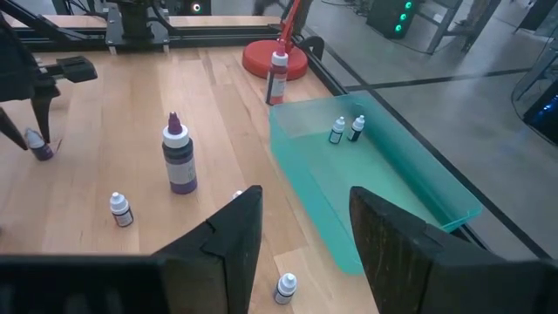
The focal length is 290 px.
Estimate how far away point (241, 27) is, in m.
0.731
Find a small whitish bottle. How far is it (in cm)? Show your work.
Position in the image: (357, 127)
Opposite edges: (350, 141), (363, 115)
Apparent span = √((363 - 350)² + (141 - 115)²) = 29 px
Actual span ≈ 4.8 cm
Distance = focal length × actual span / apparent span = 290 × 4.8 / 29 = 48.0 cm
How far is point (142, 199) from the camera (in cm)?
36.0
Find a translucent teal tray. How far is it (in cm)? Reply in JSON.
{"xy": [386, 164], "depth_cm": 46.2}
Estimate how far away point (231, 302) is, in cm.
7.1
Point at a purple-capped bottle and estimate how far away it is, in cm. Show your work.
Position in the image: (177, 140)
Opposite edges: (164, 154), (192, 151)
Apparent span = √((192 - 164)² + (154 - 151)²) = 28 px
Actual span ≈ 3.2 cm
Distance = focal length × actual span / apparent span = 290 × 3.2 / 28 = 33.1 cm
